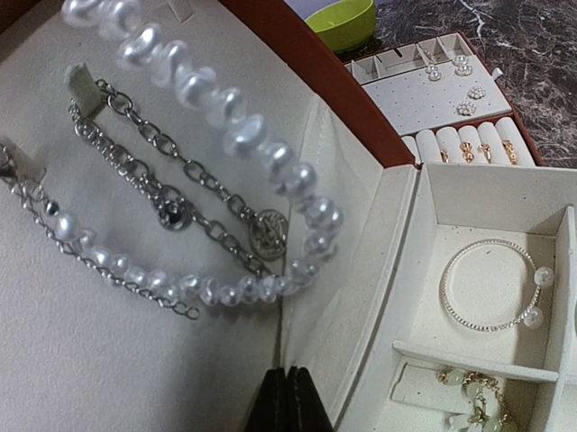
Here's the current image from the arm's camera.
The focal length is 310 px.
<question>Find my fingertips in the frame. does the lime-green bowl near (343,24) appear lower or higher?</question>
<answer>higher</answer>
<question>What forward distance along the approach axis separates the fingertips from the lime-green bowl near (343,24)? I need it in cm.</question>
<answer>33.4</answer>
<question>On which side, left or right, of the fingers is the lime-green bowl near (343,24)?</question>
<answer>right</answer>
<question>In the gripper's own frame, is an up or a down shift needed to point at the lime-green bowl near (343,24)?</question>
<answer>up</answer>
